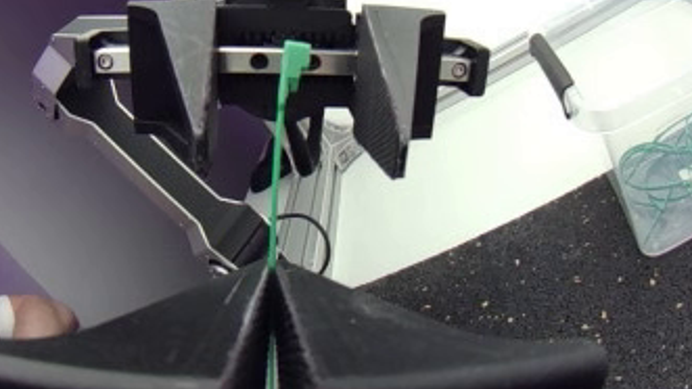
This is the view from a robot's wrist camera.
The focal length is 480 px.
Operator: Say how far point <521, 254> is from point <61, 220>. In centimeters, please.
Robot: Around 149.3 cm.
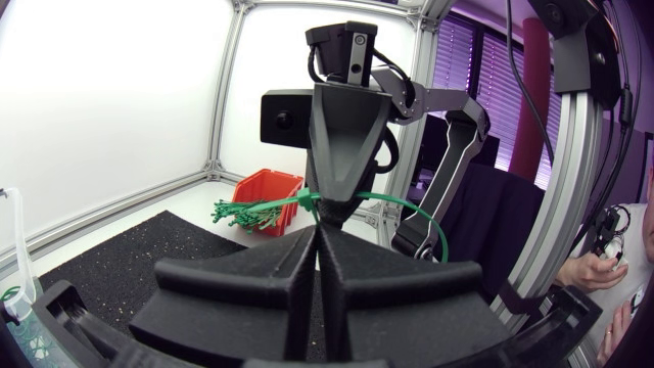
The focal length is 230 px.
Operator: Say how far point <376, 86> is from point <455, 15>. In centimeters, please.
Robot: Around 279.6 cm.
